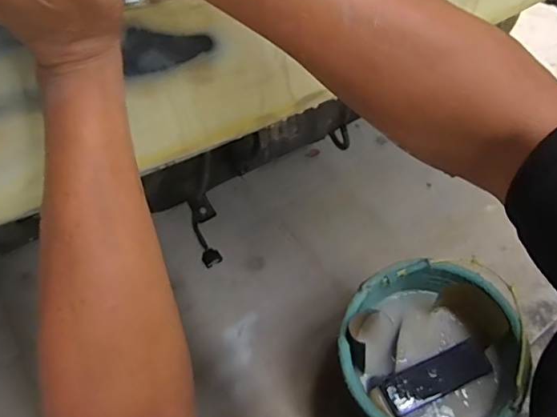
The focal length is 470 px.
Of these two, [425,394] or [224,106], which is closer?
[224,106]

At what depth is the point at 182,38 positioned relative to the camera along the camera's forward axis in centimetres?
33.0

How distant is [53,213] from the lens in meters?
0.263

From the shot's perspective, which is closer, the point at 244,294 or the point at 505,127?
the point at 505,127

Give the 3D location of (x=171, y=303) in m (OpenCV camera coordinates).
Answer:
(-0.064, 0.057, 0.289)

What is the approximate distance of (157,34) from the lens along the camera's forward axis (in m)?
0.321

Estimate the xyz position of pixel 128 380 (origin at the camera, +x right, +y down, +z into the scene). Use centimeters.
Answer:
(-8.0, 9.3, 26.0)

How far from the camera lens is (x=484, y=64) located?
9.48 inches

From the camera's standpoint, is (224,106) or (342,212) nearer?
(224,106)

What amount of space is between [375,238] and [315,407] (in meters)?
0.390

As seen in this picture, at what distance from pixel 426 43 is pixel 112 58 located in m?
0.167

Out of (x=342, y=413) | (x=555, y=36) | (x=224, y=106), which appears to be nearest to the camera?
(x=224, y=106)

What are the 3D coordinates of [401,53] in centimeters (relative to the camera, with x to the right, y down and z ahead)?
(6.3, -7.9, 23.8)

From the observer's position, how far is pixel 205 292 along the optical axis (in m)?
1.059

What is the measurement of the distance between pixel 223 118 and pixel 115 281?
7.21 inches

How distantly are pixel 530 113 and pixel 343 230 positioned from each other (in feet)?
2.890

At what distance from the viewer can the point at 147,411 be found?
261 millimetres

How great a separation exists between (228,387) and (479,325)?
485 mm

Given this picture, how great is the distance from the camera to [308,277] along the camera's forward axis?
108.1 centimetres

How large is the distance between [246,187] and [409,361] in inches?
23.06

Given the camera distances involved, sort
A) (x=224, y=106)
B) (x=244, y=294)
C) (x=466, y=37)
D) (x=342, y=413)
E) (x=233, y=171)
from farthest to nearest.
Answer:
(x=244, y=294)
(x=342, y=413)
(x=233, y=171)
(x=224, y=106)
(x=466, y=37)

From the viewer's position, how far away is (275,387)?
3.043 feet

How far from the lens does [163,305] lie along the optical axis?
28.4 cm
